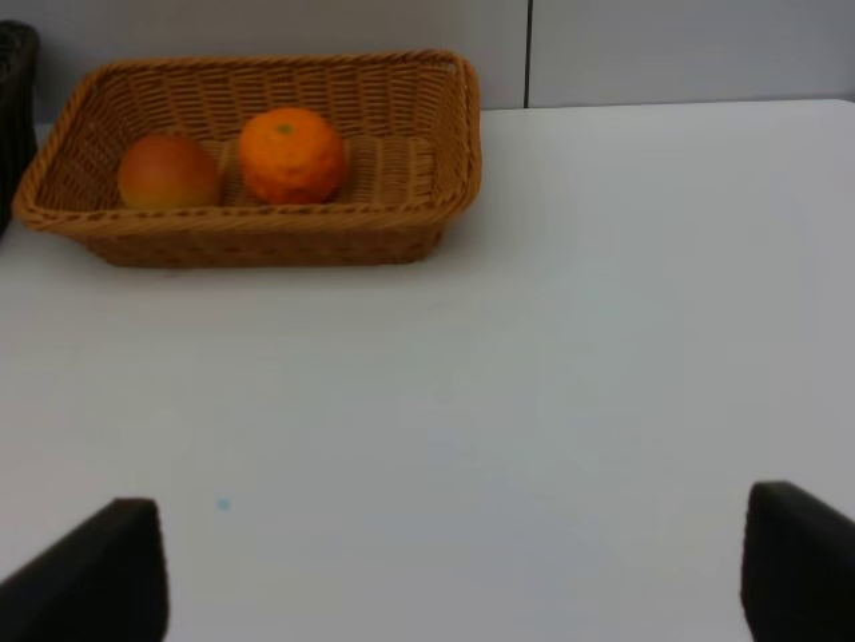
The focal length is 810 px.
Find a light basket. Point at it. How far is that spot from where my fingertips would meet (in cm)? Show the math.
Where the fingertips would meet: at (447, 525), depth: about 12.0 cm
Light basket: at (267, 244), depth: about 53.4 cm
Ahead = object depth - fingertip depth = 53.4 - 12.0 = 41.4 cm
Right of the fingertips: about -10.9 cm
Down from the fingertips: about -8.2 cm
Straight-line distance = sqrt(ahead^2 + right^2 + down^2) = sqrt(41.4^2 + (-10.9)^2 + (-8.2)^2) = 43.6 cm
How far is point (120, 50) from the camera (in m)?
0.672
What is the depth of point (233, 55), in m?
0.672
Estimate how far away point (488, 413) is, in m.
0.469
